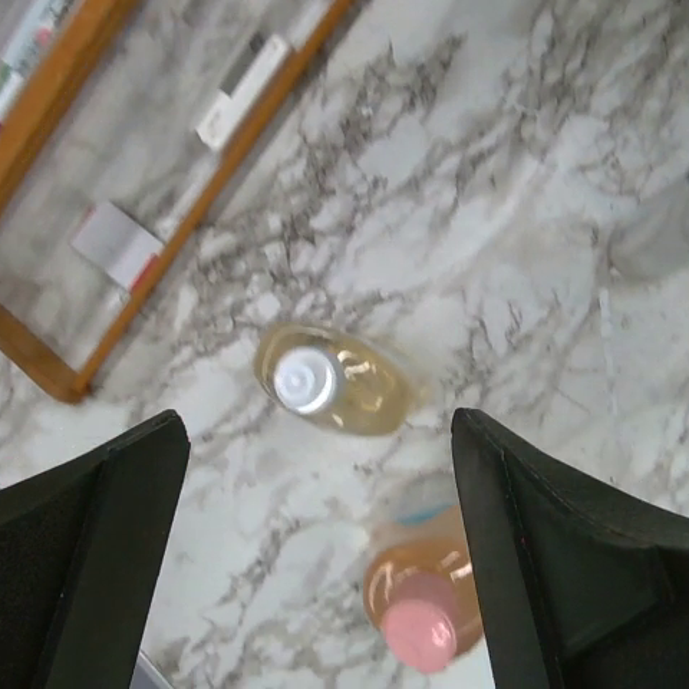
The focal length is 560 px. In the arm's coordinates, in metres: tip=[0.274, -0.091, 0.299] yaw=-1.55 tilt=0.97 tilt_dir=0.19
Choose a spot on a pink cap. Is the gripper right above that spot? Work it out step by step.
Pink cap: pixel (418, 623)
Going straight down, the gripper lands at: (397, 406)
Gap right in the picture ≈ 0.015 m
Gap up in the picture ≈ -0.084 m
Picture right, in the arm's axes = (cos(yaw), sin(yaw)) = (cos(-1.55), sin(-1.55)) = (0.021, -1.000)
Picture up, in the arm's axes = (-sin(yaw), cos(yaw)) = (1.000, 0.021)
Move = gap right × picture right + gap up × picture up = 0.015 × (0.021, -1.000) + (-0.084) × (1.000, 0.021) = (-0.084, -0.017) m
New position = tip + move = (0.274, -0.091) + (-0.084, -0.017) = (0.190, -0.108) m
Distance to move = √((-0.084)² + (-0.017)²) = 0.086 m
Lined up (within 0.02 m)? 0.086 ≥ 0.02, so no
